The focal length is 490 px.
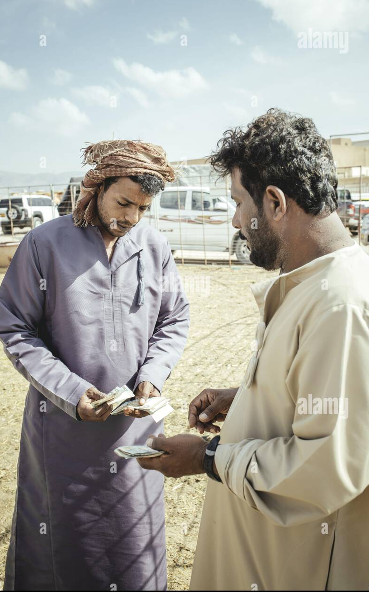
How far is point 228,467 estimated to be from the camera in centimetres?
140

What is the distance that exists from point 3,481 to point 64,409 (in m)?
2.21

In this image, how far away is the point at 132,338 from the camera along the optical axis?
7.57ft

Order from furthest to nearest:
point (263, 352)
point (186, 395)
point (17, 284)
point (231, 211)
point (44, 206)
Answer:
point (44, 206), point (231, 211), point (186, 395), point (17, 284), point (263, 352)

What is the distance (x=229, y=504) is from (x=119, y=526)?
2.83 ft

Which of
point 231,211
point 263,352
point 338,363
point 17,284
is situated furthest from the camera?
point 231,211

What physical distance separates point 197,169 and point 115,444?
16773 mm

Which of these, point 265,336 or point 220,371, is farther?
point 220,371

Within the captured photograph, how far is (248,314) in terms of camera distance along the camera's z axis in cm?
857

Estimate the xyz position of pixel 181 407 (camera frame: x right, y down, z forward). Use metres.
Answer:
(-0.03, 1.14, 4.99)

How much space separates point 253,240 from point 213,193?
14.0 m

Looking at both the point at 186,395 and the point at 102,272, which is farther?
the point at 186,395

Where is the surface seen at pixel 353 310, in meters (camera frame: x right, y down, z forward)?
(0.42, 0.04, 1.21)

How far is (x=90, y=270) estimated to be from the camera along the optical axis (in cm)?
223

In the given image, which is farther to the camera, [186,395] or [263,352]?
[186,395]

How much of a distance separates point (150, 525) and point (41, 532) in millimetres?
502

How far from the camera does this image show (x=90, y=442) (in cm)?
220

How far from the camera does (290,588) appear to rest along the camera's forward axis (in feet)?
4.68

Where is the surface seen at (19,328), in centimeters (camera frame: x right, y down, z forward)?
(-73, 14, 215)

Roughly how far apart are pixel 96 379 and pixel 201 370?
389 cm

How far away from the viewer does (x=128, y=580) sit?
224cm

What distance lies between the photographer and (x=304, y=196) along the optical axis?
1431mm

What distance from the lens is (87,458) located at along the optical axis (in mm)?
2197
